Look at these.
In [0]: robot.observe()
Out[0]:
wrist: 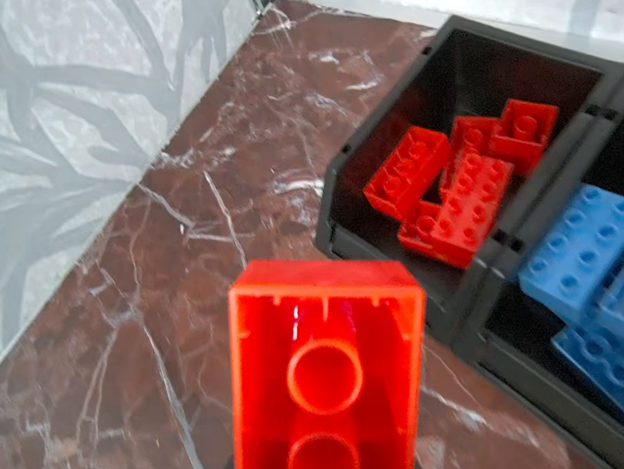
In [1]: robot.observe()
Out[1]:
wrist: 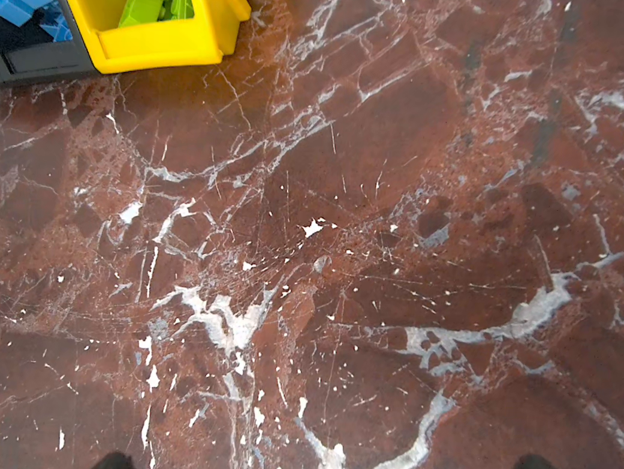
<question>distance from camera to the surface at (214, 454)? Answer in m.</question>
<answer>0.242 metres.</answer>
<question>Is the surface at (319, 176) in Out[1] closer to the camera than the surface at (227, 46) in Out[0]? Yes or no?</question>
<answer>Yes.</answer>
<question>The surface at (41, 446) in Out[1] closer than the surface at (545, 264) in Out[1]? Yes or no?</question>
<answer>No.</answer>
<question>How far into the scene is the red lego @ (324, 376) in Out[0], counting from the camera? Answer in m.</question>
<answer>0.078 metres.</answer>
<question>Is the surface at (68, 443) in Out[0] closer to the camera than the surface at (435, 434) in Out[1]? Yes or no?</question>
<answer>No.</answer>
